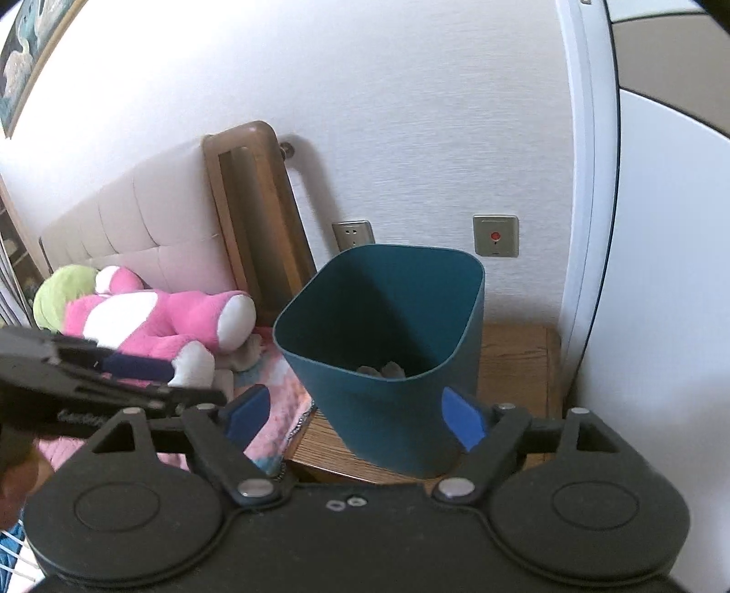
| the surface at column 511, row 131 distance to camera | 42.4 centimetres |
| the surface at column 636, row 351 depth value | 31.5 centimetres |
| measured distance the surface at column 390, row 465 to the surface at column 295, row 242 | 42.1 centimetres |
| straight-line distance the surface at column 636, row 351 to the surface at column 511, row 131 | 37.3 centimetres |
